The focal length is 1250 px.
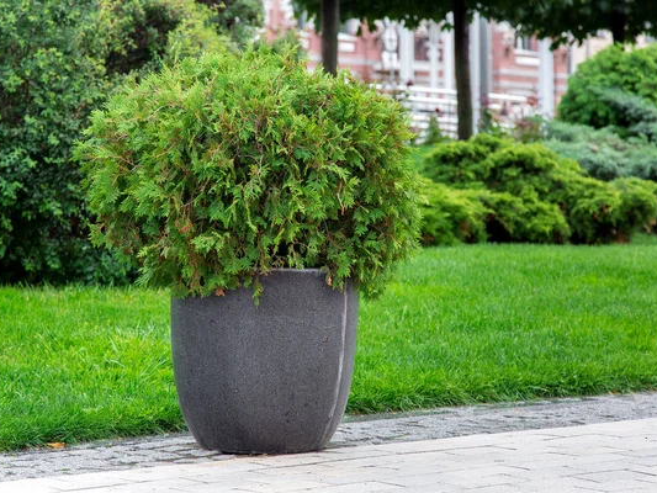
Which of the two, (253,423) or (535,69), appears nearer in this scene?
(253,423)

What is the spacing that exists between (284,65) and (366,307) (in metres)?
4.09

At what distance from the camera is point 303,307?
18.7 feet

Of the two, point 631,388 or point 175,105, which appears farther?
point 631,388

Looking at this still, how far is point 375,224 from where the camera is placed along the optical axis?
5.89 metres

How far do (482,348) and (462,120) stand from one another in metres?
10.8

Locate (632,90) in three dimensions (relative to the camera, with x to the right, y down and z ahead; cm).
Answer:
(547, -280, 2246)

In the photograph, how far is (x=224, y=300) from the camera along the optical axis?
18.7 ft

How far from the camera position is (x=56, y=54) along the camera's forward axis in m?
10.3

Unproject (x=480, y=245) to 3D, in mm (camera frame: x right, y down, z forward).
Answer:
(1733, -7, 14285)

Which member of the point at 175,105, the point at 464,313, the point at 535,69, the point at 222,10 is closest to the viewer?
the point at 175,105

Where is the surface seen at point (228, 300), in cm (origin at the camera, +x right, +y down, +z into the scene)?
(-46, 24, 570)

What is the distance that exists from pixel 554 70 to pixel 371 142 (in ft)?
153

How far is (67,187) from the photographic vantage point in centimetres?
1022

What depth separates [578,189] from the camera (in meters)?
15.8

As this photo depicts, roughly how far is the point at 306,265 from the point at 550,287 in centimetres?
574

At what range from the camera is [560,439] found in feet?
20.0

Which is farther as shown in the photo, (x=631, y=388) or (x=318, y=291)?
(x=631, y=388)

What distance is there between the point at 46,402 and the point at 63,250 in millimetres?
4115

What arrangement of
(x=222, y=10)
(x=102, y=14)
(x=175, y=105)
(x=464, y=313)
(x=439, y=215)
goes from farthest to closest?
(x=222, y=10) > (x=439, y=215) > (x=102, y=14) > (x=464, y=313) > (x=175, y=105)

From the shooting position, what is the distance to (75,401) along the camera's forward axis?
6.77 m

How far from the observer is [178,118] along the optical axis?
18.6 feet

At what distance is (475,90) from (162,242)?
3948 cm
